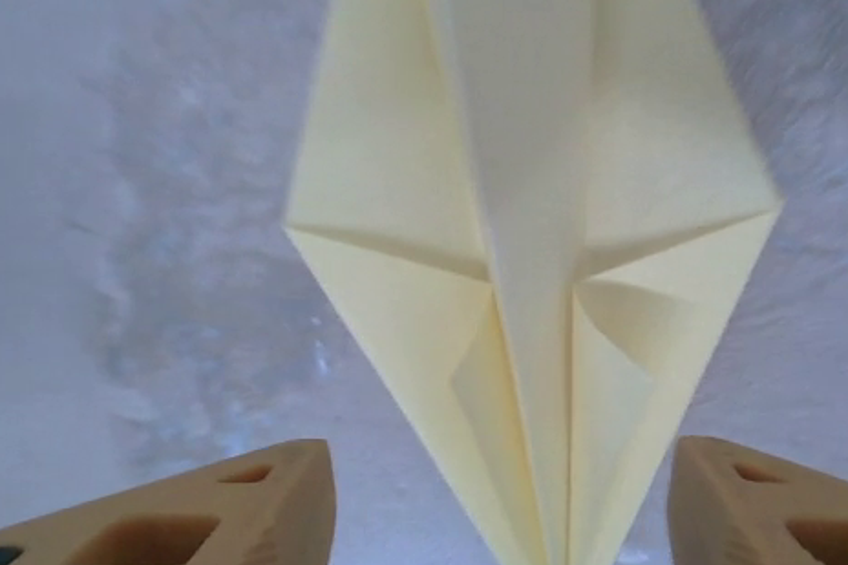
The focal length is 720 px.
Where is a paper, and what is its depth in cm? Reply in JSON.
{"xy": [532, 207], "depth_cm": 18.0}
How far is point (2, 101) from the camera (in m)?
0.238
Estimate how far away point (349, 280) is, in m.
0.186
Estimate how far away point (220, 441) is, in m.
0.222
